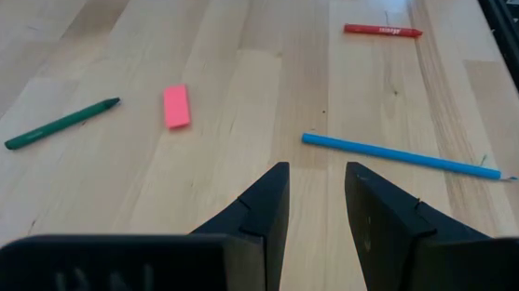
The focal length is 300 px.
I need the width of the pink eraser.
[A] 2.2cm [B] 4.0cm

A

The green crayon at (61,124) and the blue pencil at (400,157): distance?
[A] 55.7cm [B] 28.4cm

B

How long would a straight line from the pink eraser at (177,106) to the red crayon at (382,30) be?
[A] 101.5cm [B] 22.9cm [C] 48.2cm

B

How far from the camera would you say the green crayon at (61,124) is?
[A] 25.3cm [B] 5.3cm [C] 11.6cm

A

